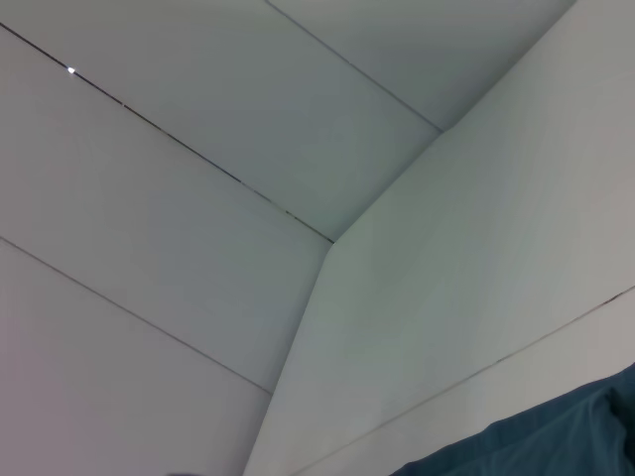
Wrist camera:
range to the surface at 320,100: 106.4 centimetres.
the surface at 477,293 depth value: 60.7 centimetres.
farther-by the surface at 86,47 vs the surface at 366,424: 46.2 centimetres.
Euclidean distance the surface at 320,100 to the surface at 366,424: 60.6 centimetres.
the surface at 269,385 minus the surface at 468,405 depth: 58.9 centimetres.
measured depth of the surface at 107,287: 104.1 centimetres.
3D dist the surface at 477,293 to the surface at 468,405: 13.5 centimetres.
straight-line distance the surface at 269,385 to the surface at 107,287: 33.4 centimetres.
